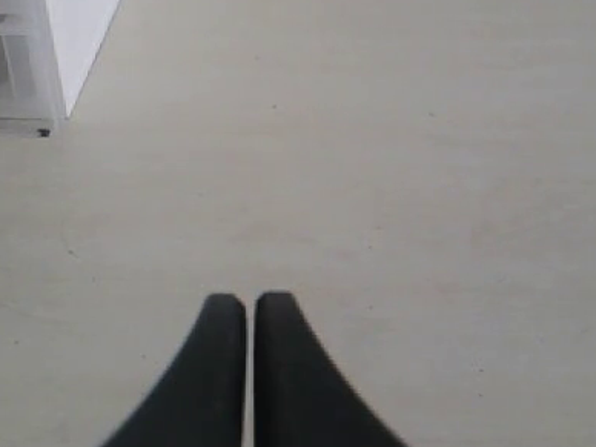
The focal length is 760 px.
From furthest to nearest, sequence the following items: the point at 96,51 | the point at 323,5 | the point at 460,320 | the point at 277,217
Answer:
the point at 323,5 > the point at 96,51 > the point at 277,217 > the point at 460,320

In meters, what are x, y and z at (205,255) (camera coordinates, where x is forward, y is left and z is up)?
(0.387, 0.047, -0.016)

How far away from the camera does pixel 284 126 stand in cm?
47.6

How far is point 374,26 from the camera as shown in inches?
22.98

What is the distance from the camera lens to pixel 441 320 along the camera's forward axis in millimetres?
359

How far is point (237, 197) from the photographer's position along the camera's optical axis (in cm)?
42.3

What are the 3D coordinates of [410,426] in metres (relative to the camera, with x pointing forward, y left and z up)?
(0.316, -0.045, -0.080)

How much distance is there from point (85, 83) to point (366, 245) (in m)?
0.243

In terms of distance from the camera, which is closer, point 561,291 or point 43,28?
point 561,291

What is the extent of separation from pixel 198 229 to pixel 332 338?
99 mm

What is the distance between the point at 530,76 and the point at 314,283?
0.829 feet

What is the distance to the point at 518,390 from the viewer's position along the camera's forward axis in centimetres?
33.1

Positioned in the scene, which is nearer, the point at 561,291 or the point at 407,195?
the point at 561,291

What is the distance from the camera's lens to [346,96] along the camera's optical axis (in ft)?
1.658

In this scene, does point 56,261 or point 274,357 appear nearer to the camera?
point 274,357

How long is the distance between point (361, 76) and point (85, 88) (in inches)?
7.58

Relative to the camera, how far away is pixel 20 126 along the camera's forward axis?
469 mm

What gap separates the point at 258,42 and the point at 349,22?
0.255 feet

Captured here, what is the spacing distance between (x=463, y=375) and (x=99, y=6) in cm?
37.7

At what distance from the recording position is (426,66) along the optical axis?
0.537 m

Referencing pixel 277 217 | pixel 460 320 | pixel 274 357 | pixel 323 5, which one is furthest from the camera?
pixel 323 5

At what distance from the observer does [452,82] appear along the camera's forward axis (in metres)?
0.520

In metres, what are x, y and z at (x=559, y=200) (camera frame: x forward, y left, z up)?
(0.425, -0.143, 0.013)
